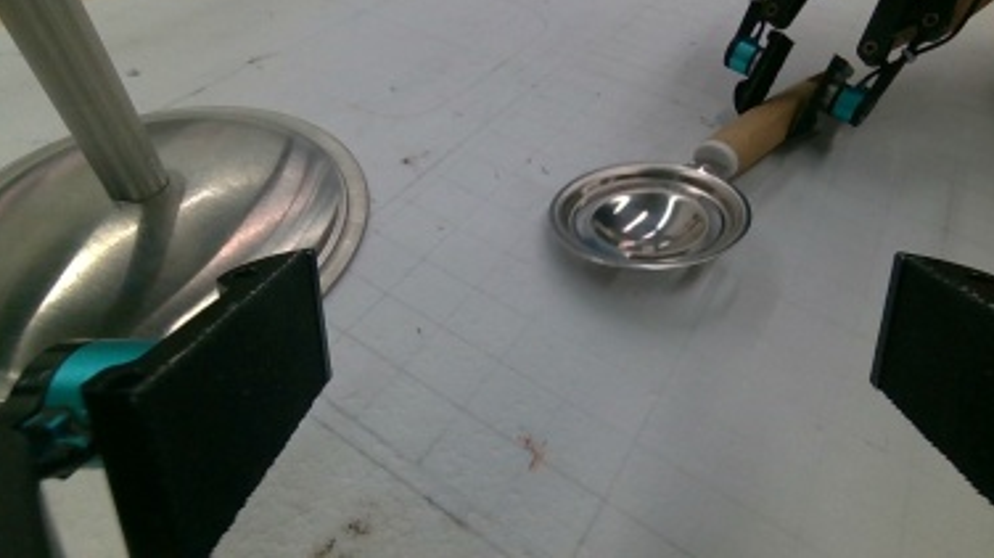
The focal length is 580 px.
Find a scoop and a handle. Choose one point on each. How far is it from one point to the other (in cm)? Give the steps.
Scoop: at (641, 215), depth: about 22.4 cm
Handle: at (746, 138), depth: about 24.1 cm
Offset across the image: about 5.8 cm
Depth offset = 24.1 - 22.4 = 1.7 cm
Straight-line distance = sqrt(offset across the image^2 + depth offset^2) = sqrt(5.8^2 + 1.7^2) = 6.0 cm
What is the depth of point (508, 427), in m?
0.16
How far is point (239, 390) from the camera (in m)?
0.07
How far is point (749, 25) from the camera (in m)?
0.26
